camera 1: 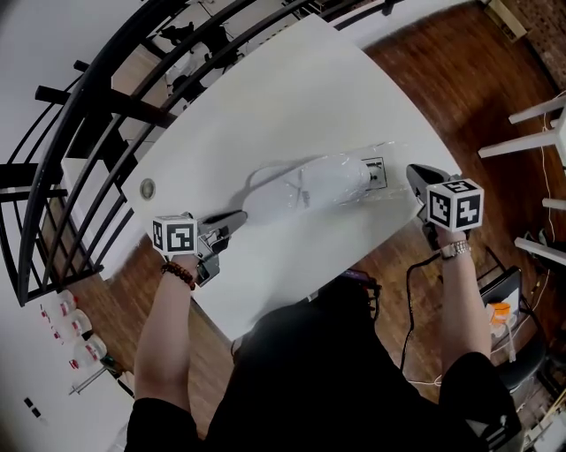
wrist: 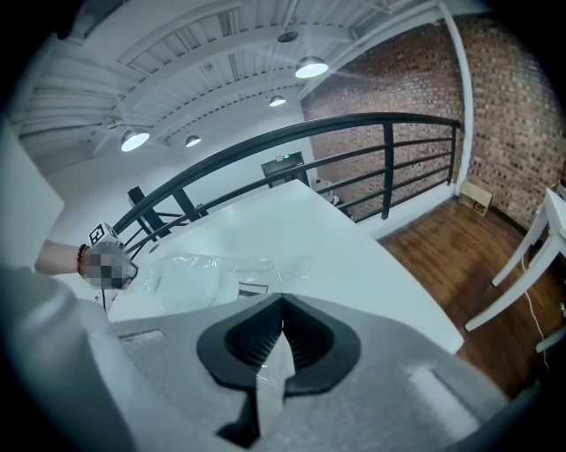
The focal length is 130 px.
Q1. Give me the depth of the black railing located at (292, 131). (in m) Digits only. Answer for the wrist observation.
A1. 0.58

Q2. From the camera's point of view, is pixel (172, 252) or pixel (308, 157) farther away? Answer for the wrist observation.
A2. pixel (308, 157)

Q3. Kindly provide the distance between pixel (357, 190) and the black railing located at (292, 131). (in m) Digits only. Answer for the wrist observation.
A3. 3.85

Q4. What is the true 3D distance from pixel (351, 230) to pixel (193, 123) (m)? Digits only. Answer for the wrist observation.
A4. 6.07

